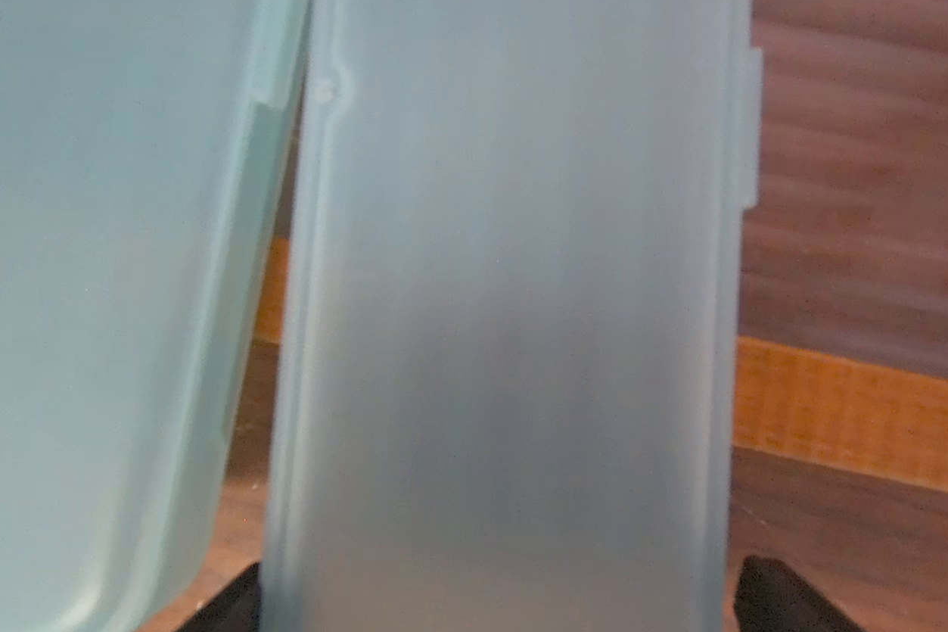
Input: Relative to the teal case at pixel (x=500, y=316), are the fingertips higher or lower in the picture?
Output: lower
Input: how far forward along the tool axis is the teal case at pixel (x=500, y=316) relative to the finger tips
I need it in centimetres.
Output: 1.3cm
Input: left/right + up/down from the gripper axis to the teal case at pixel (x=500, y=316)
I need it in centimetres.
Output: right 0.1cm; up 4.8cm
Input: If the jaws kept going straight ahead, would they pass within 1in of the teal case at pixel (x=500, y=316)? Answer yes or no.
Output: no
